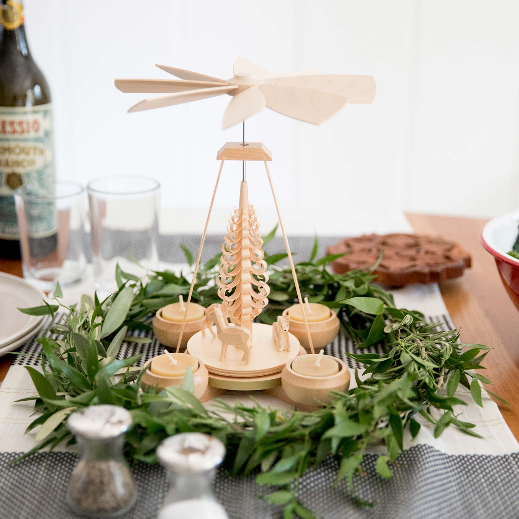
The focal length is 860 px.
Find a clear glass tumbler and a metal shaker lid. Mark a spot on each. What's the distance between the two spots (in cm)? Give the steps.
Clear glass tumbler: at (123, 227), depth ~ 93.6 cm
Metal shaker lid: at (191, 452), depth ~ 55.9 cm
Difference in the image plane ~ 19.2 cm
Depth difference = 93.6 - 55.9 = 37.7 cm
Straight-line distance = sqrt(difference in the image plane**2 + depth difference**2) = sqrt(19.2**2 + 37.7**2) = 42.3 cm
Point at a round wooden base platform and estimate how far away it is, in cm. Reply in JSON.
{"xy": [234, 355], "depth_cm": 72.2}
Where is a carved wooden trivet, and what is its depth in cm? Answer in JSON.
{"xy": [402, 258], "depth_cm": 100.2}
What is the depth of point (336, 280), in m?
0.852
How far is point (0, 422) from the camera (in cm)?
67.7
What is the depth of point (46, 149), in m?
1.028
